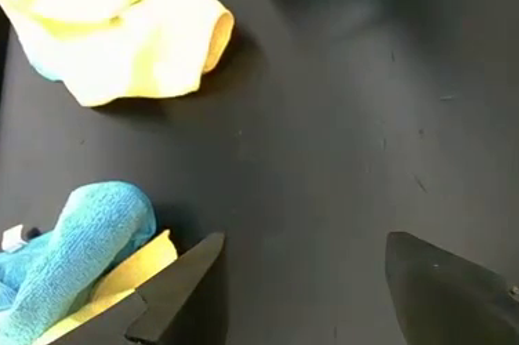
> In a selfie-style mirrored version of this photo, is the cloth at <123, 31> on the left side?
no
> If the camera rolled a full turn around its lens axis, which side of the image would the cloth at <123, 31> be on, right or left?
left
